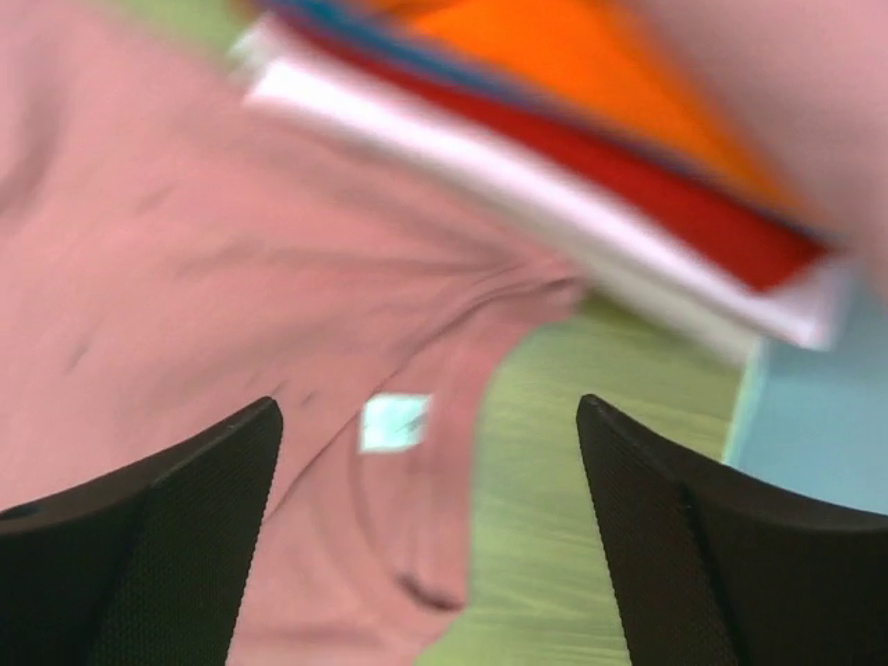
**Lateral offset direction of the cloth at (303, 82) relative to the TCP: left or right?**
Left.

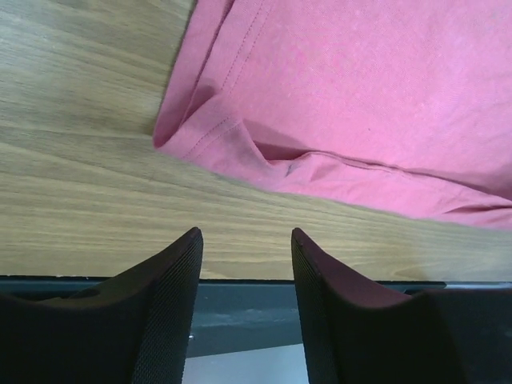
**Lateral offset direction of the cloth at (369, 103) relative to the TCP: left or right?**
Right.

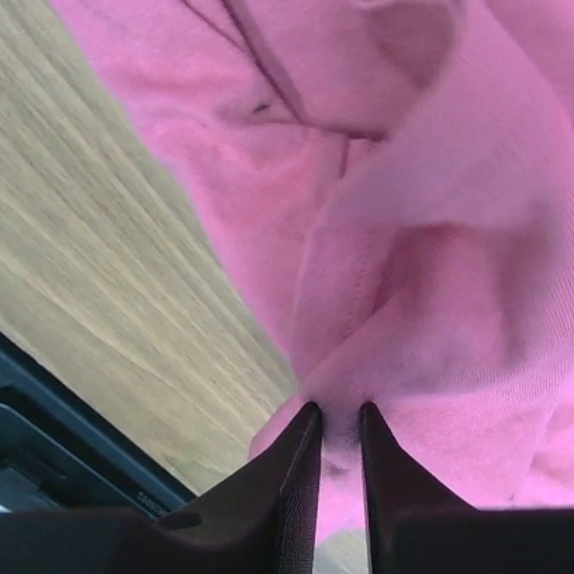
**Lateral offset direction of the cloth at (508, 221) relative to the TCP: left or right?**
Right.

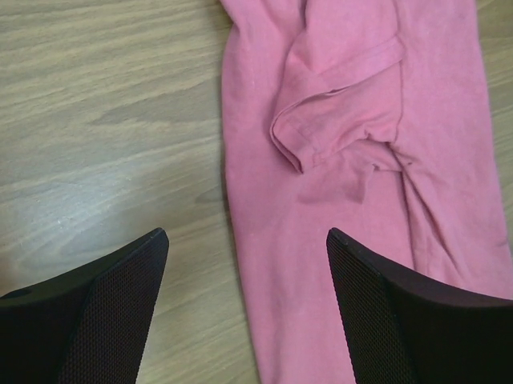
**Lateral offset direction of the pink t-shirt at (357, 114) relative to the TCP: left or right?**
Right.

